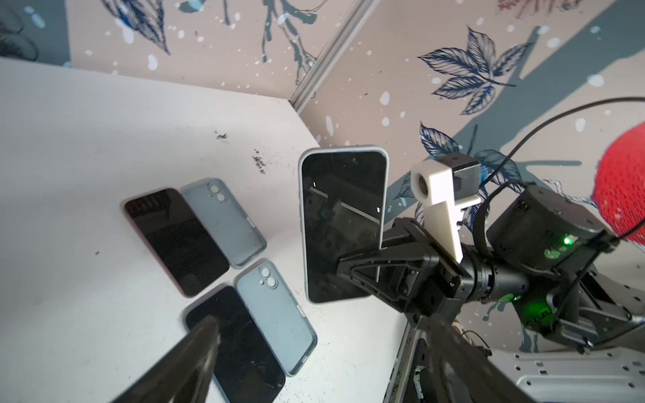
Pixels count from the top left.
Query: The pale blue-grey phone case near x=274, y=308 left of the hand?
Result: Yes.
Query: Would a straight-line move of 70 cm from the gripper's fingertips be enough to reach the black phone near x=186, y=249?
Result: Yes.
